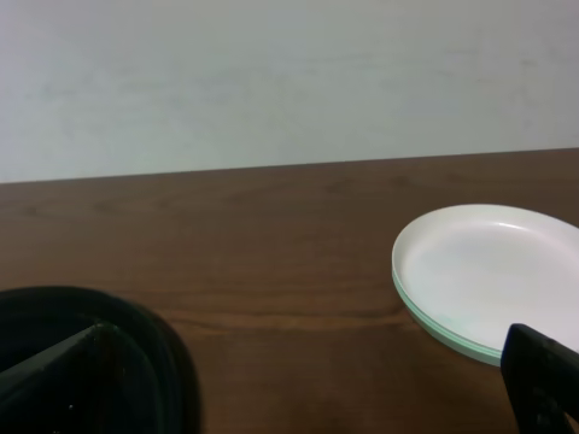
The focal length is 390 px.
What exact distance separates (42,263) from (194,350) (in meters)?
0.255

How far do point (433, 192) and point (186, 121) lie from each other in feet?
1.219

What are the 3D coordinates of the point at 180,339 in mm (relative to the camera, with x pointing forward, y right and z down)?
(334, -92, 103)

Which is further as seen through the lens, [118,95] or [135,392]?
[118,95]

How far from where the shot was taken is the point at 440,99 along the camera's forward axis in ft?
1.764

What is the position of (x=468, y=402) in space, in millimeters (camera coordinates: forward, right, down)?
(255, 119, 123)

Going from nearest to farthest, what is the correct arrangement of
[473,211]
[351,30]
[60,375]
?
[60,375], [473,211], [351,30]

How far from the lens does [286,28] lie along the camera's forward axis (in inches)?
20.22

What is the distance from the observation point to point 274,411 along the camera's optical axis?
0.267 m

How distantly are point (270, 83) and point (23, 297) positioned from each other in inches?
15.33

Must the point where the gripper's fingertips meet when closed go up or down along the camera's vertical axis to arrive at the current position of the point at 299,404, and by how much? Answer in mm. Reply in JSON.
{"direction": "down", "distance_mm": 95}

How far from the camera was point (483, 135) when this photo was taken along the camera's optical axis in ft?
1.827

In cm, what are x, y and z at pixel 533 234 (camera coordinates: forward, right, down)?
(37.4, 24.0, 1.7)

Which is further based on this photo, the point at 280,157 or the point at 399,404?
the point at 280,157

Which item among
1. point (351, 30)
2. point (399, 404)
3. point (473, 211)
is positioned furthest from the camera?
point (351, 30)

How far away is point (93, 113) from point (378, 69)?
42.8 centimetres

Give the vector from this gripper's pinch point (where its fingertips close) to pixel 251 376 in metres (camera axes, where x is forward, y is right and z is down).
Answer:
(0.198, -0.031, 0.085)

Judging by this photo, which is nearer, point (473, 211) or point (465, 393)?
point (465, 393)

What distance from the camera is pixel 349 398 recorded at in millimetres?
268

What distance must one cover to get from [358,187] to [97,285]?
337 millimetres

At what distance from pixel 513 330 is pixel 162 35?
56.9cm

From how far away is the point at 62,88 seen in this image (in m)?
0.587

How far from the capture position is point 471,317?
0.308 metres

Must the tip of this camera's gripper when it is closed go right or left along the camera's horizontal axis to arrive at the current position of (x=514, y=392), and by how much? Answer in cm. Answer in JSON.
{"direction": "right", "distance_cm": 4.9}

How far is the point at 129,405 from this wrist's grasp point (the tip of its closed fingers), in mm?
235

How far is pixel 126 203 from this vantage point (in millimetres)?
569

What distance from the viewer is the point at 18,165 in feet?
2.180
